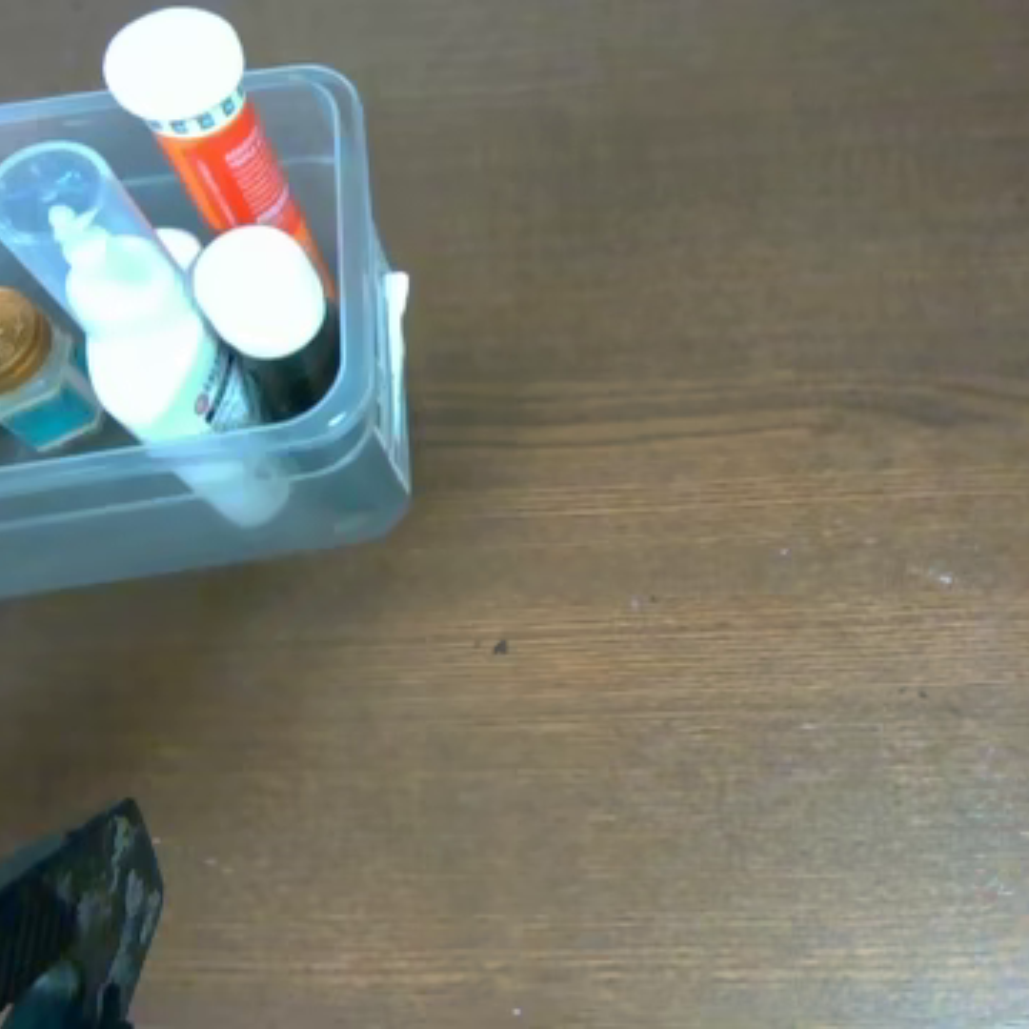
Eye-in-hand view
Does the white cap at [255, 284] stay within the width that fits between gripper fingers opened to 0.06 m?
yes
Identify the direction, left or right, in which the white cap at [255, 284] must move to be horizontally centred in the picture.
right
